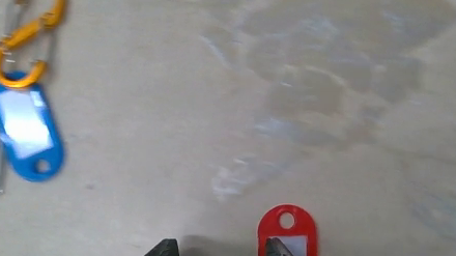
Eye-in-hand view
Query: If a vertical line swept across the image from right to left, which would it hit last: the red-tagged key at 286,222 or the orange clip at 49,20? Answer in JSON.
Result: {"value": "the orange clip"}
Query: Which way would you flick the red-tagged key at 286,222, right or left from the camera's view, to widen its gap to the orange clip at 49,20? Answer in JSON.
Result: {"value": "right"}
